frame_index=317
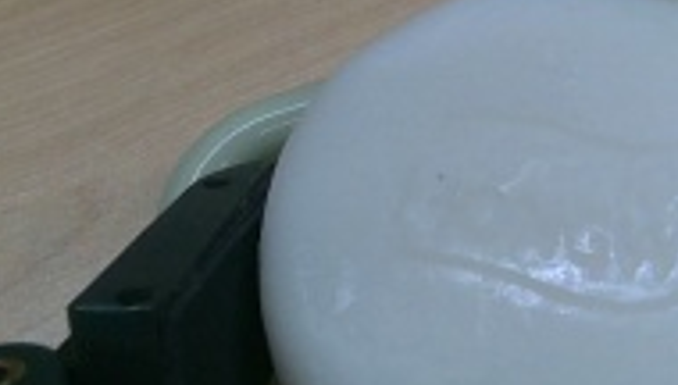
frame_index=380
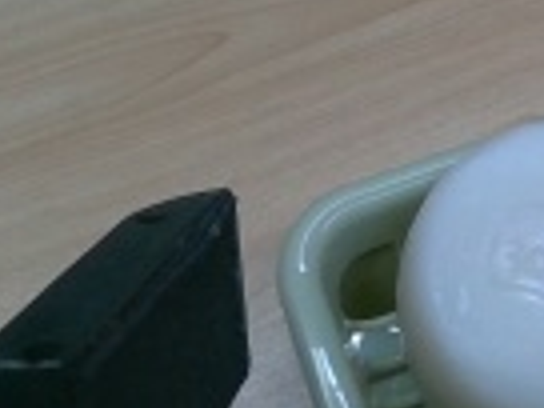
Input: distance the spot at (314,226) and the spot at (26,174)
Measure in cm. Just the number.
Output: 9
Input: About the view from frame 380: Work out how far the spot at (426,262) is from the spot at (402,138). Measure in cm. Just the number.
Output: 8
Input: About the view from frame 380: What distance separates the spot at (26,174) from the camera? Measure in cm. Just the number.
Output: 23
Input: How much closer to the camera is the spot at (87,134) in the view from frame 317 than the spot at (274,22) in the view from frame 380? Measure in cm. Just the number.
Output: 9
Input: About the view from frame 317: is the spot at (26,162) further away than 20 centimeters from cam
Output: no
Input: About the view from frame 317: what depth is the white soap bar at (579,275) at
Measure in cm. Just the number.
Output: 7
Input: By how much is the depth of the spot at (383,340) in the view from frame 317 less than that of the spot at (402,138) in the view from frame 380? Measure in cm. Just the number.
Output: 15
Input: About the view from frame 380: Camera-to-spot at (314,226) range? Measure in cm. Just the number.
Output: 17
